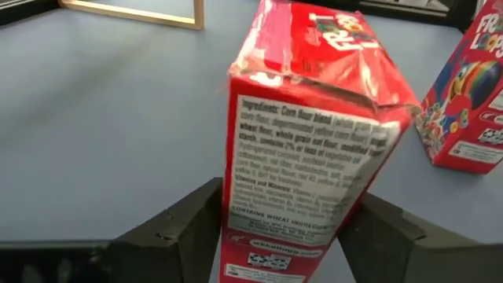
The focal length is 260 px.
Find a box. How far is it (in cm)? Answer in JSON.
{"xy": [324, 102], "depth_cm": 5.2}
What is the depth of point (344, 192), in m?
0.066
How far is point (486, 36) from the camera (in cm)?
18.3
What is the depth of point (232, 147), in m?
0.064
